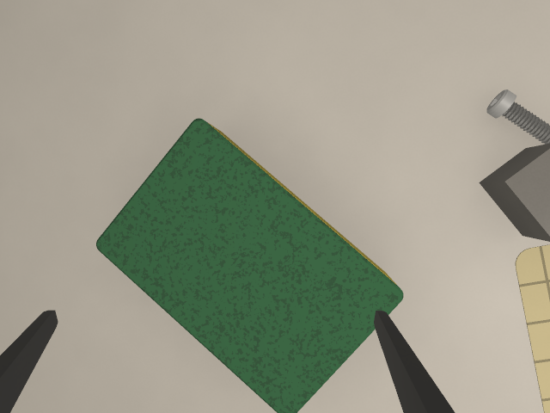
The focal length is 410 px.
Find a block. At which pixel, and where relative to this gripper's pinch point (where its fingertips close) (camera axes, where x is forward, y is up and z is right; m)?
(545, 192), offset (0.050, 0.038, 0.127)

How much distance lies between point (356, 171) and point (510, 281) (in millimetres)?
89

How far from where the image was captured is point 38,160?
0.22m

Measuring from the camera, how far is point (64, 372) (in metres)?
0.22

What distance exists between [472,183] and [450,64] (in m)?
0.06

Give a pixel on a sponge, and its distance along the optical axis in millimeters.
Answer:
(247, 268), 173 millimeters

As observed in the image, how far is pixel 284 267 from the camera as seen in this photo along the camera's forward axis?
17.1 cm

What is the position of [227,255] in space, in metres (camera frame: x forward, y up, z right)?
(0.173, -0.021, -0.020)

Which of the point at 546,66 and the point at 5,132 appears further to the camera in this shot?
the point at 5,132

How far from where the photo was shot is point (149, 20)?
210 millimetres

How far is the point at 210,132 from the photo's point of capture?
0.563ft

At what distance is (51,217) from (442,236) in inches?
8.00

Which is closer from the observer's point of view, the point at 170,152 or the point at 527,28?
the point at 170,152

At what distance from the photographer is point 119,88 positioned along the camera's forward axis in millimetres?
213

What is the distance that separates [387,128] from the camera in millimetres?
202

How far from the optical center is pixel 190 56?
0.21 m

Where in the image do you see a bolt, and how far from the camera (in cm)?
(543, 131), 18.7 cm

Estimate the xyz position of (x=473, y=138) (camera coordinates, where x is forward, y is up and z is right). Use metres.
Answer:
(0.199, 0.032, 0.094)

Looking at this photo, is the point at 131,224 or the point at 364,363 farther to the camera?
the point at 364,363

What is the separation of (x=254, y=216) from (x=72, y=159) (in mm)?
114
